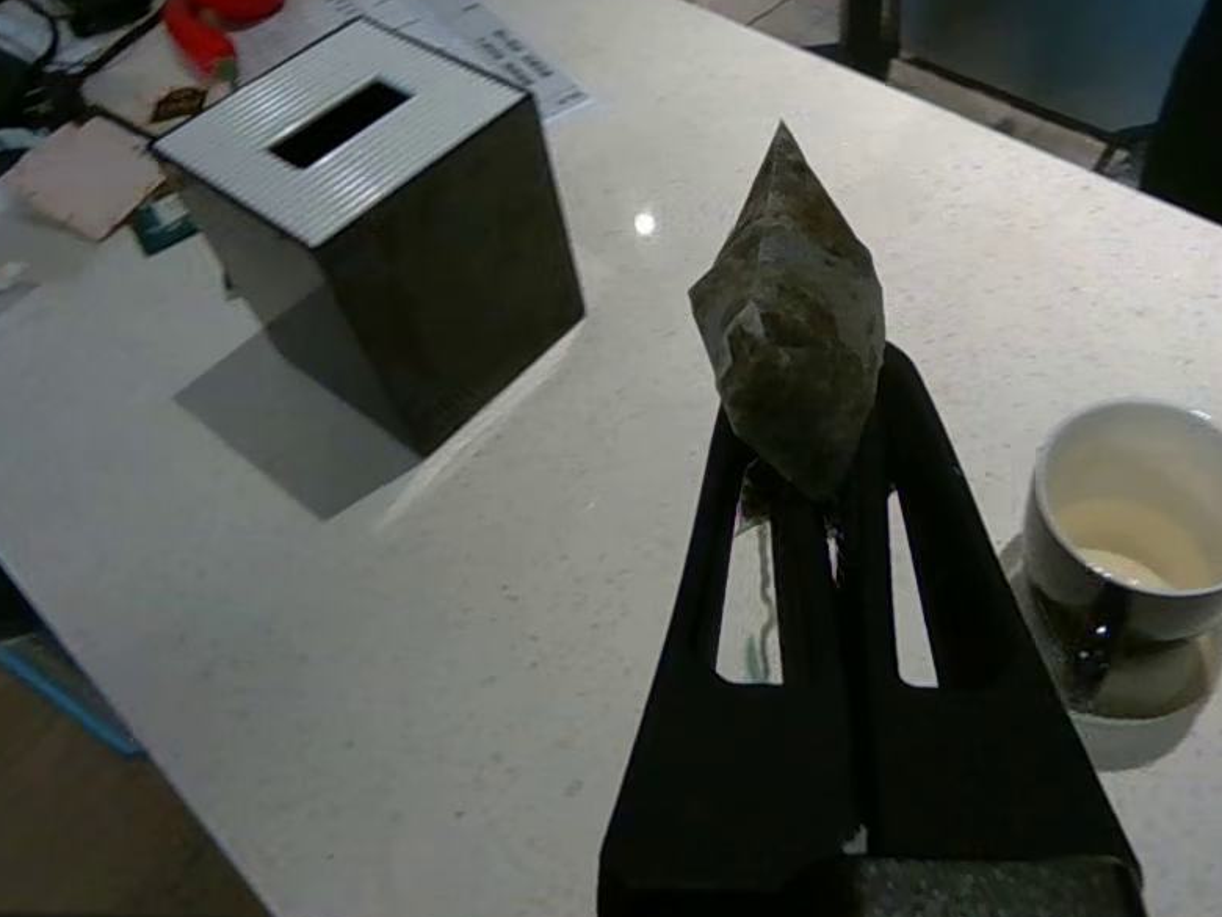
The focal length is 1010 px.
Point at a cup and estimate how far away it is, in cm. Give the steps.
Position in the image: (1149, 496)
Edges: (1103, 405), (1186, 638)
Span in pixels = sqrt((1186 - 1103)**2 + (638 - 405)**2) = 247 px
Real span ~ 9.6 cm
Distance = focal length * real span / span in pixels = 1010 * 9.6 / 247 = 39.3 cm
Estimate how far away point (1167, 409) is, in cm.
40.6
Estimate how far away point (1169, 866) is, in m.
0.384
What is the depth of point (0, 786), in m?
1.345
